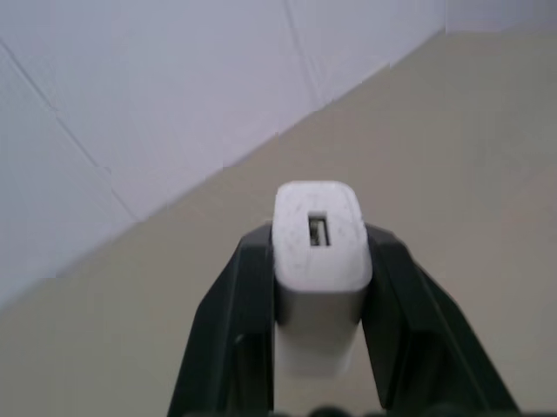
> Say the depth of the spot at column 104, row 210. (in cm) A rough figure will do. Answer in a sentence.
The distance from the camera to the spot at column 104, row 210 is 54 centimetres.
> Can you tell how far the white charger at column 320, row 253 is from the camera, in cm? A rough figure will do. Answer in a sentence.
Seen from the camera, the white charger at column 320, row 253 lies at a depth of 8 centimetres.
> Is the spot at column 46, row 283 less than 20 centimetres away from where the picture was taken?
No.
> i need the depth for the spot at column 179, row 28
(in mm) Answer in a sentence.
The spot at column 179, row 28 appears at a camera distance of 520 millimetres.
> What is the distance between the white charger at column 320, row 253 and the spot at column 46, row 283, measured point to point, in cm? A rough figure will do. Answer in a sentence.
Going straight from the white charger at column 320, row 253 to the spot at column 46, row 283 covers 59 centimetres.
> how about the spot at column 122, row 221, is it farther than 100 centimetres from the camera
No.
